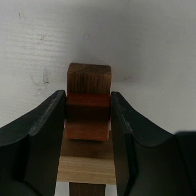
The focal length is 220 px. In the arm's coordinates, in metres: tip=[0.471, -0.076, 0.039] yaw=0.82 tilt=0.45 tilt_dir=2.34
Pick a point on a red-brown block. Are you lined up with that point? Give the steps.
Red-brown block: pixel (87, 109)
Spot straight below the gripper: (88, 95)
Offset right in the image ≈ 0.000 m
Offset up in the image ≈ -0.004 m
Image right, in the arm's axes = (cos(yaw), sin(yaw)) = (cos(0.82), sin(0.82)) = (0.682, 0.731)
Image up, in the arm's axes = (-sin(yaw), cos(yaw)) = (-0.731, 0.682)
Move = offset right × image right + offset up × image up = 0.000 × (0.682, 0.731) + (-0.004) × (-0.731, 0.682) = (0.003, -0.003) m
New position = tip + move = (0.471, -0.076) + (0.003, -0.003) = (0.474, -0.079) m
Length of the move = √(0.003² + (-0.003)²) = 0.004 m
Lined up (within 0.02 m)? 0.004 < 0.02, so yes
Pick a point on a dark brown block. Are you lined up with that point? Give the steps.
Dark brown block: pixel (89, 78)
Spot straight below the gripper: (88, 95)
Offset right in the image ≈ 0.001 m
Offset up in the image ≈ 0.013 m
Image right, in the arm's axes = (cos(yaw), sin(yaw)) = (cos(0.82), sin(0.82)) = (0.682, 0.731)
Image up, in the arm's axes = (-sin(yaw), cos(yaw)) = (-0.731, 0.682)
Move = offset right × image right + offset up × image up = 0.001 × (0.682, 0.731) + 0.013 × (-0.731, 0.682) = (-0.009, 0.010) m
New position = tip + move = (0.471, -0.076) + (-0.009, 0.010) = (0.462, -0.066) m
Length of the move = √((-0.009)² + 0.010²) = 0.013 m
Lined up (within 0.02 m)? 0.013 < 0.02, so yes
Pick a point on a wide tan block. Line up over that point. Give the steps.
Wide tan block: pixel (86, 163)
Spot straight below the gripper: (88, 95)
Offset right in the image ≈ -0.002 m
Offset up in the image ≈ -0.048 m
Image right, in the arm's axes = (cos(yaw), sin(yaw)) = (cos(0.82), sin(0.82)) = (0.682, 0.731)
Image up, in the arm's axes = (-sin(yaw), cos(yaw)) = (-0.731, 0.682)
Move = offset right × image right + offset up × image up = -0.002 × (0.682, 0.731) + (-0.048) × (-0.731, 0.682) = (0.034, -0.034) m
New position = tip + move = (0.471, -0.076) + (0.034, -0.034) = (0.505, -0.110) m
Length of the move = √(0.034² + (-0.034)²) = 0.048 m
Lined up already (within 0.02 m)? 0.048 ≥ 0.02, so no
